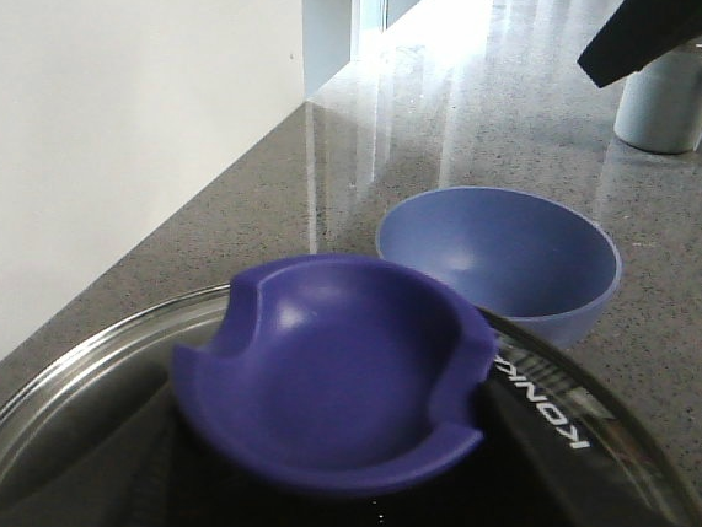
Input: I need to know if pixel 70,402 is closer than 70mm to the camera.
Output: No.
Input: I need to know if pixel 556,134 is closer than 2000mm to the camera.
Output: Yes.
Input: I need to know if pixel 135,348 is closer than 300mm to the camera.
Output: Yes.
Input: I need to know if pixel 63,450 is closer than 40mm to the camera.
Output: No.
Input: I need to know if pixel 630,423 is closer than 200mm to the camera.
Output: Yes.
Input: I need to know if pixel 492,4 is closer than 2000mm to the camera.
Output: Yes.
